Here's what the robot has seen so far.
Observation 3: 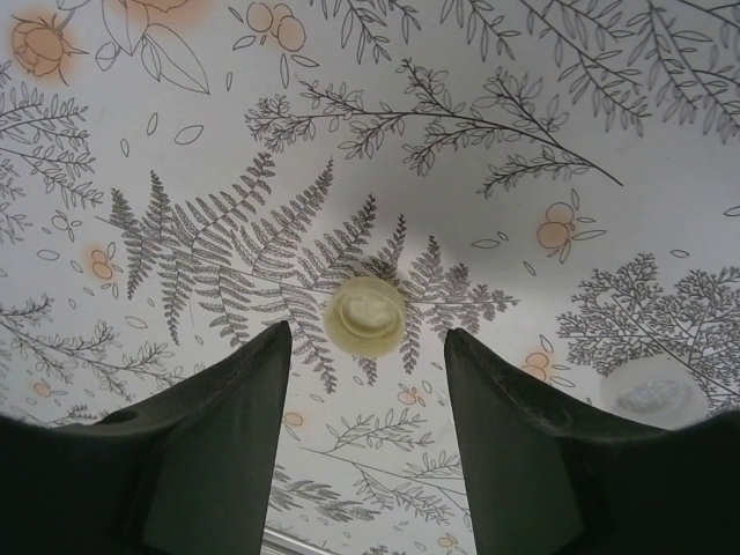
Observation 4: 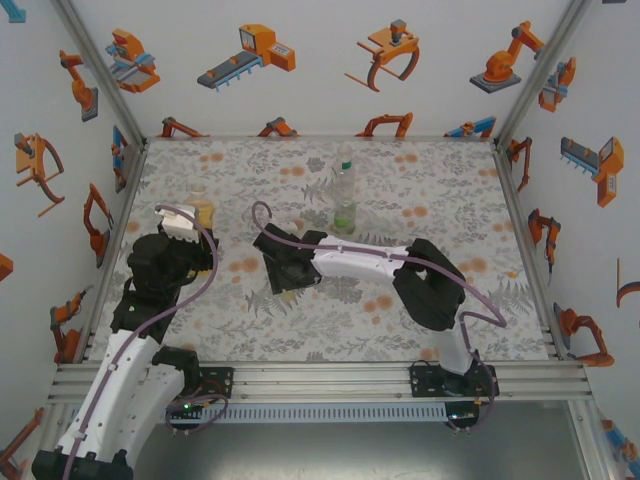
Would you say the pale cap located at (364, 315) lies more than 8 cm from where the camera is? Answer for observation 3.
yes
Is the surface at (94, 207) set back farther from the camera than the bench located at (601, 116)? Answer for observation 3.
yes
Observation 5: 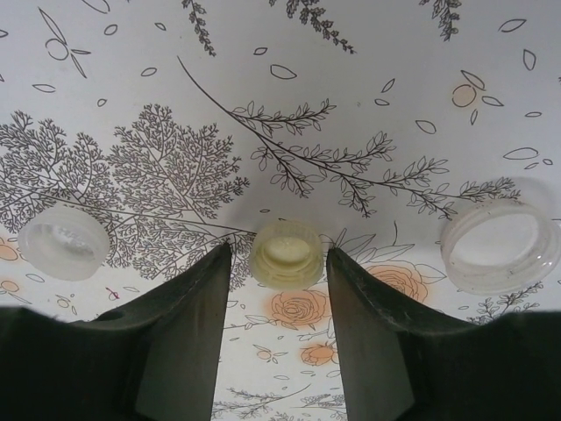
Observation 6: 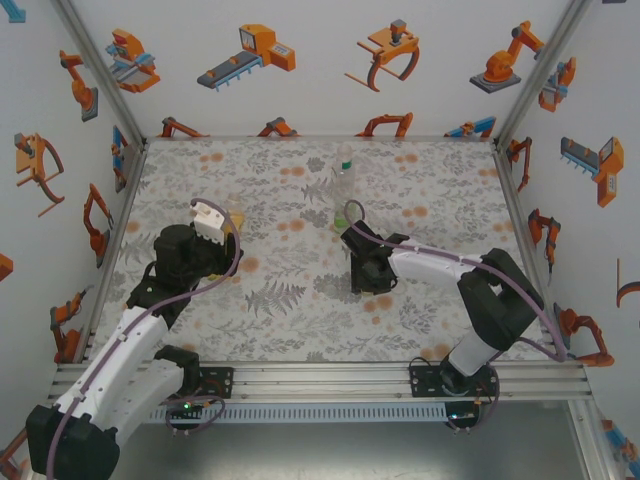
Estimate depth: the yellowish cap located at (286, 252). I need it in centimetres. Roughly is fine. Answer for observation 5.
14 cm
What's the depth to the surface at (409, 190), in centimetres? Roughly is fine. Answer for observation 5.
13 cm
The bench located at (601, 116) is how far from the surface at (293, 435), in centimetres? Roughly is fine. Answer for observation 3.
18 cm
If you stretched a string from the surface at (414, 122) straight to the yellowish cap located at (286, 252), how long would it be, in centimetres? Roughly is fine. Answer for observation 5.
7 cm
